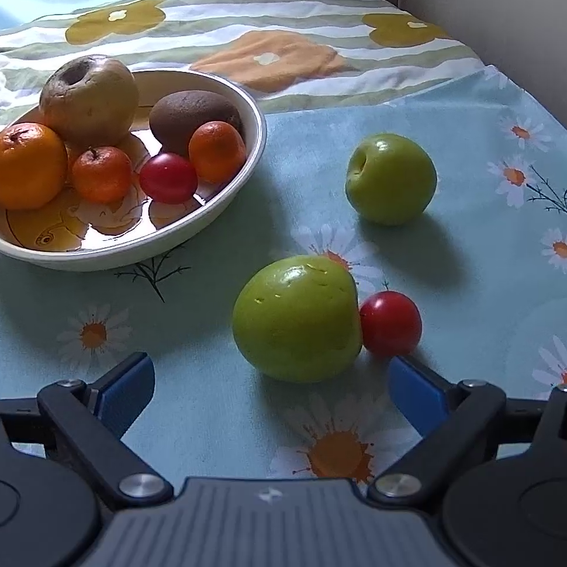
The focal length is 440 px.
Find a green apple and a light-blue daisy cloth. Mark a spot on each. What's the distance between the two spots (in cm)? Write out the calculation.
Green apple: at (297, 320), depth ≈ 16.3 cm
Light-blue daisy cloth: at (537, 277), depth ≈ 22.7 cm
Gap across the image ≈ 15.2 cm
Depth gap = 22.7 - 16.3 = 6.4 cm
Total distance = √(gap across the image² + depth gap²) = √(15.2² + 6.4²) = 16.5 cm
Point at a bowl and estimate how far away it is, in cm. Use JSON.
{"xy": [73, 232], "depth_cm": 24.2}
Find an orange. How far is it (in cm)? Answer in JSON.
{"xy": [24, 164], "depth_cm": 22.6}
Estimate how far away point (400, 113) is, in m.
0.336
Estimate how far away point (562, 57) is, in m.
0.694
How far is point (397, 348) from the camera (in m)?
0.186
